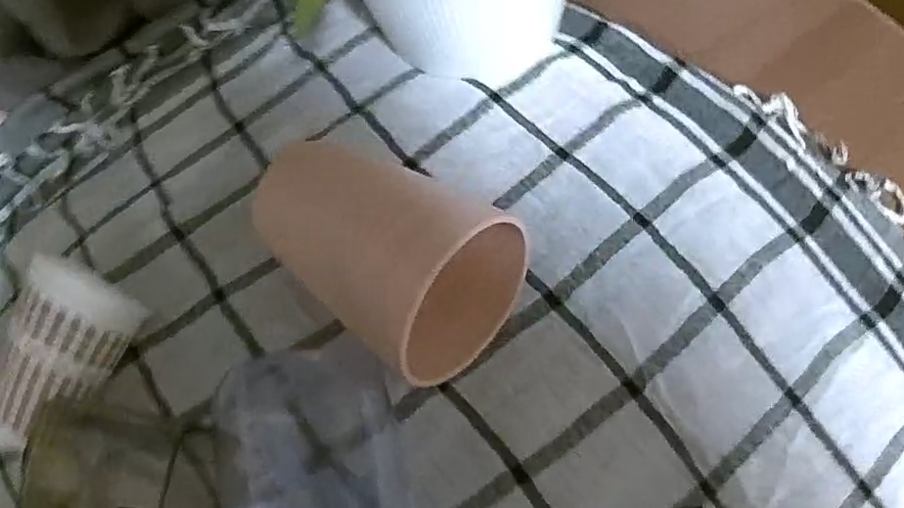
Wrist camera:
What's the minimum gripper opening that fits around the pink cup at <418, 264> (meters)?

0.064 m or so.

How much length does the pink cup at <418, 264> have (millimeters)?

123 mm end to end.

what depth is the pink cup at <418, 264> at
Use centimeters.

Roughly 20.4 cm from the viewpoint.

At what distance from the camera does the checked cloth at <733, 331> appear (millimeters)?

It's roughly 240 mm from the lens.

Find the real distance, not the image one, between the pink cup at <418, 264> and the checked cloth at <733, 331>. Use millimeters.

About 147 mm, straight-line.

